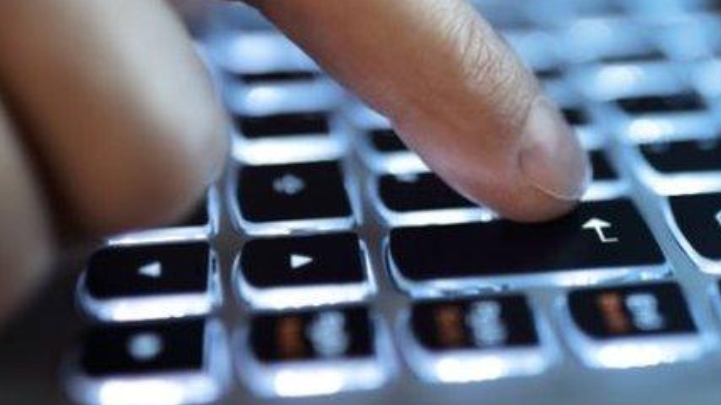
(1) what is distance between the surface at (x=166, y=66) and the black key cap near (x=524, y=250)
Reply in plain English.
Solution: Close to 4.5 cm.
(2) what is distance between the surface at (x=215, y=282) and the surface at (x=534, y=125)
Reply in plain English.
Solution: Close to 3.7 cm.
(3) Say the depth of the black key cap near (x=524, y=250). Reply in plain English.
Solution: Its depth is about 21.6 cm.
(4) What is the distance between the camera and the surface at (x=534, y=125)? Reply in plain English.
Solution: 21.9 cm.
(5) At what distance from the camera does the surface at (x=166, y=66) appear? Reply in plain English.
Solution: About 19.6 cm.
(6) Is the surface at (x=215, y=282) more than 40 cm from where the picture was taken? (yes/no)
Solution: No
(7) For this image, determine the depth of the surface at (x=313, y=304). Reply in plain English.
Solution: 20.7 cm from the camera.
